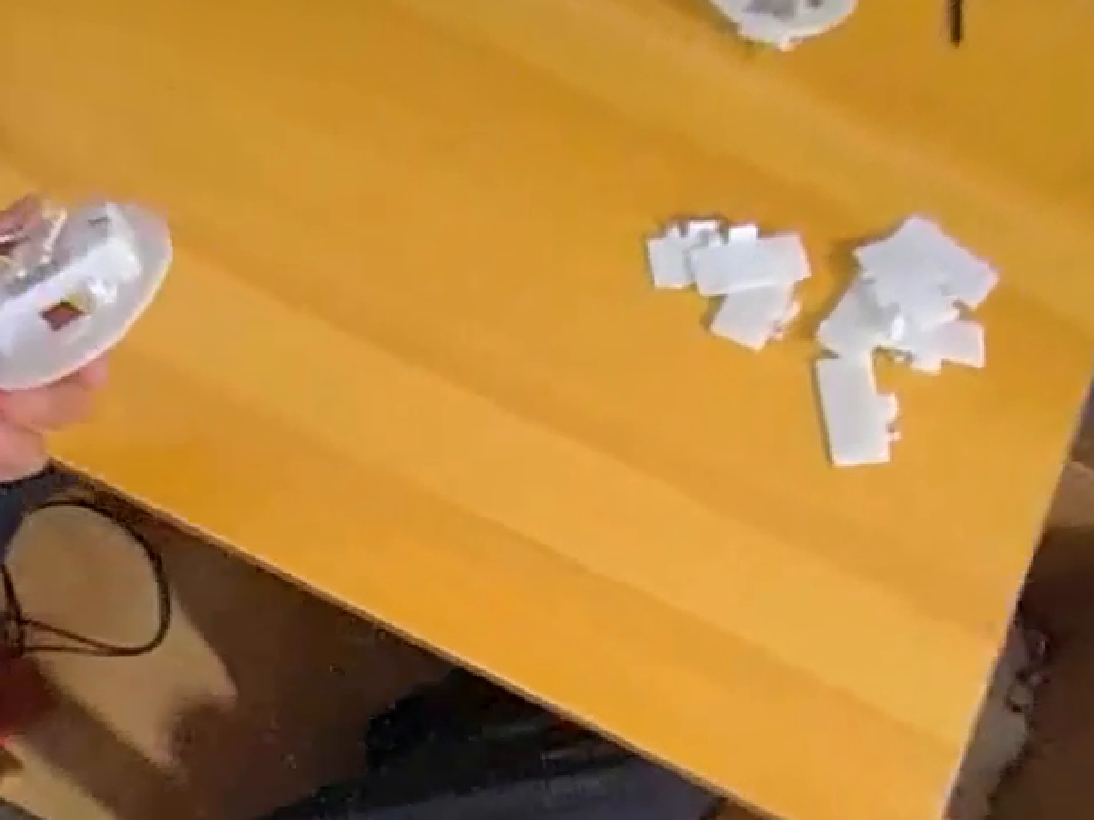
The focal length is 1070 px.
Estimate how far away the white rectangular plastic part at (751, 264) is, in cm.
45.5
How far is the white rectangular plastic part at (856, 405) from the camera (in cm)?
44.0
